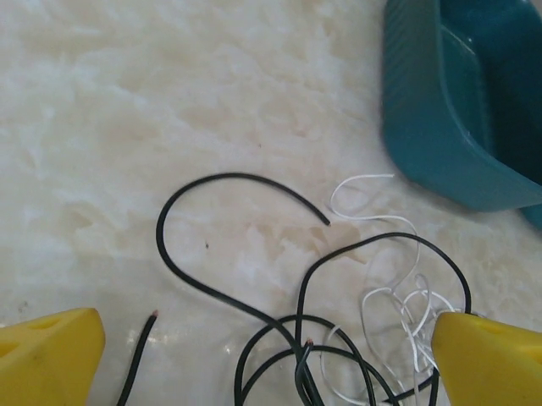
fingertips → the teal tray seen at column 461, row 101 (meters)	0.343
